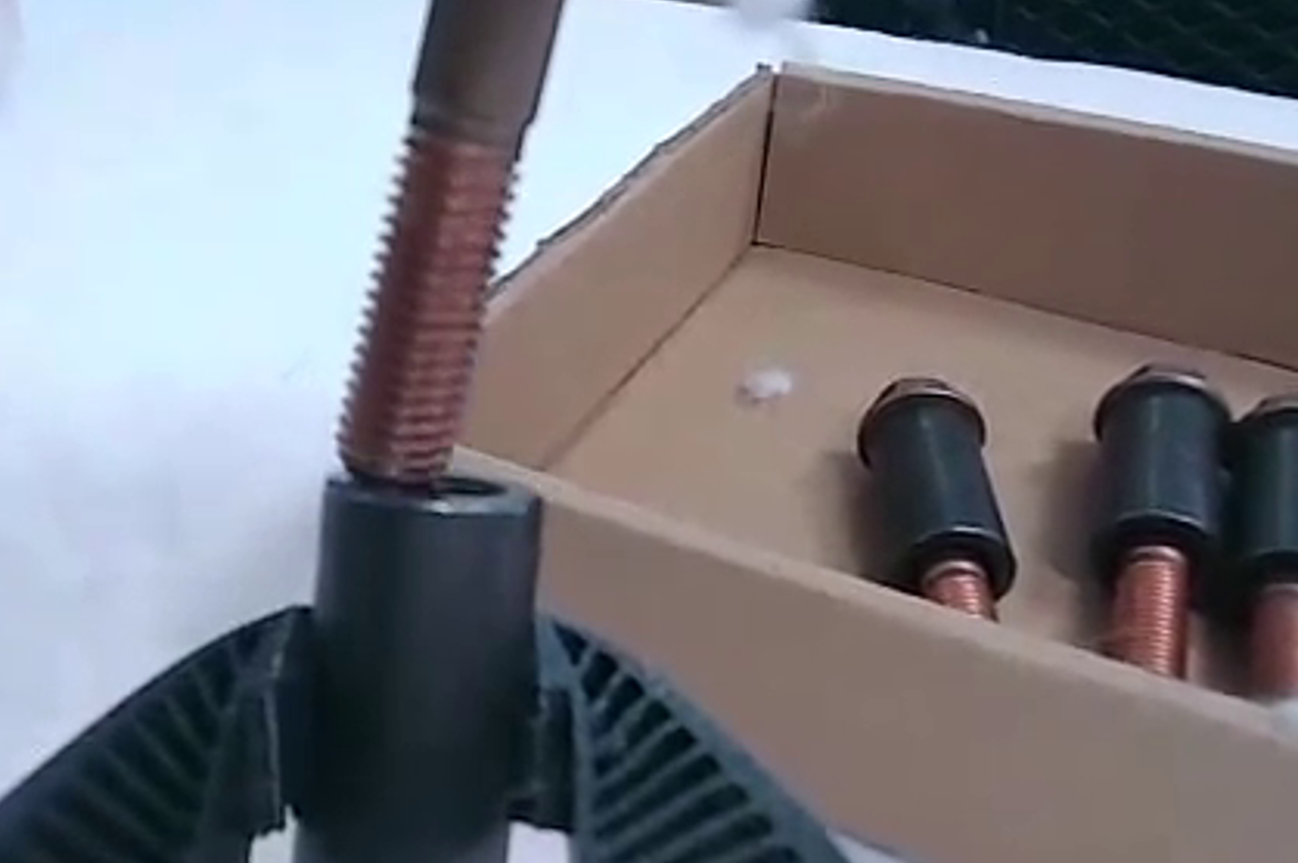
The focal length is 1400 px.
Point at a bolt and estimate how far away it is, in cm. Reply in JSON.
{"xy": [920, 433], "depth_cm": 22.6}
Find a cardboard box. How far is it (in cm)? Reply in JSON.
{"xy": [839, 231], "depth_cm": 29.8}
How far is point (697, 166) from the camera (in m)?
0.270
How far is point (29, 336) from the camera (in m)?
0.319
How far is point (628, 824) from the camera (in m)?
0.101
